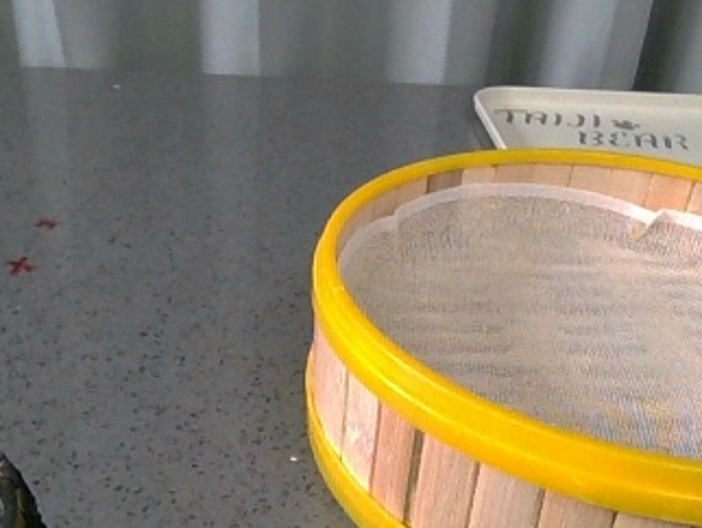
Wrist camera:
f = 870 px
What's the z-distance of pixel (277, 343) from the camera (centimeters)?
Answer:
36.1
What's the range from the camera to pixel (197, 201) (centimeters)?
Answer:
48.9
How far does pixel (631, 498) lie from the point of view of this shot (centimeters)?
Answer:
20.1
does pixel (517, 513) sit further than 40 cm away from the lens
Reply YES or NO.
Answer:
NO.
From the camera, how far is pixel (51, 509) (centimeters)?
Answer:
26.5
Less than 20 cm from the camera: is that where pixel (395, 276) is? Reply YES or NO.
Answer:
NO.
